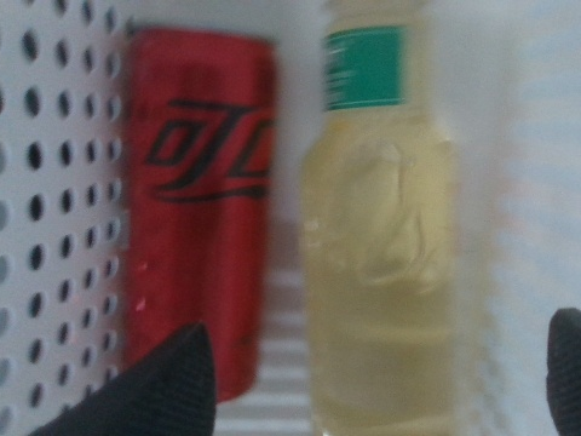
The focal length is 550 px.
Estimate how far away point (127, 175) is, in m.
0.21
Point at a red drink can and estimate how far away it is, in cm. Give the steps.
Position in the image: (199, 207)
Edge pixels: (130, 210), (267, 219)
Apparent size = √((267 − 130)² + (219 − 210)²) = 137 px
Real size ≈ 5.2 cm
Depth = focal length × real size ÷ apparent size = 550 × 5.2 ÷ 137 = 20.9 cm
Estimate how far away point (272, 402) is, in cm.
25.8
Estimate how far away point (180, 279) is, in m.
0.21
